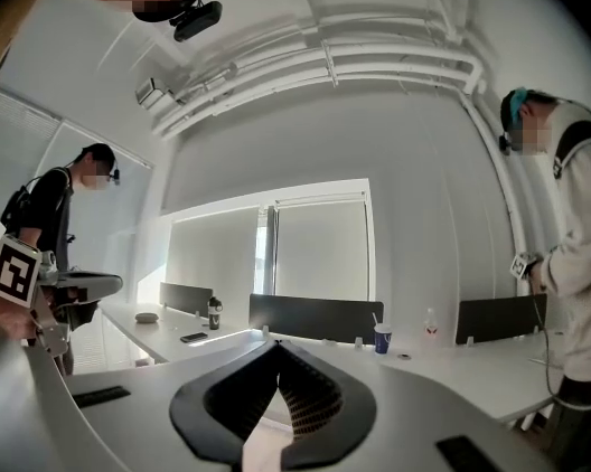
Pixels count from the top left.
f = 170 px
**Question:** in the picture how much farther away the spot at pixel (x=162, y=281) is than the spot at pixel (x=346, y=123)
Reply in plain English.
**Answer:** The spot at pixel (x=162, y=281) is farther by 30.0 centimeters.

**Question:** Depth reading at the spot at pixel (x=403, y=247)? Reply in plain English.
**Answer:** It's 91.8 centimeters away.

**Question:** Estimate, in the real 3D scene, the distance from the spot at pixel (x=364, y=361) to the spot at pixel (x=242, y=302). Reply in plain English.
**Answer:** Estimated: 94.3 centimeters.

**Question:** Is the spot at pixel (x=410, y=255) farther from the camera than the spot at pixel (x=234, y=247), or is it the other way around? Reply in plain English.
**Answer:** It would be the spot at pixel (x=234, y=247).

